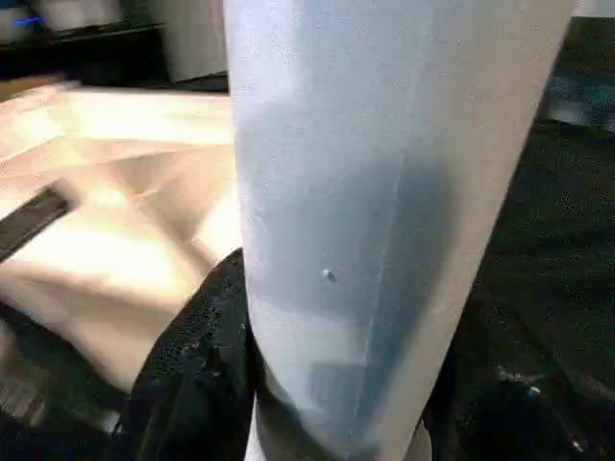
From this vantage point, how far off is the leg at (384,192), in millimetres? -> I'd say 51 millimetres.
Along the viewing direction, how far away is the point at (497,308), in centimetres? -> The point at (497,308) sits about 7.5 centimetres away.
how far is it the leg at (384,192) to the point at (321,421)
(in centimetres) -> About 4.8 centimetres.
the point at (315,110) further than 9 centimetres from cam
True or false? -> False.
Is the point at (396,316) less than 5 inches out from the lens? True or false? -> True.
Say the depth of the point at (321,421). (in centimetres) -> It's about 7.3 centimetres away.
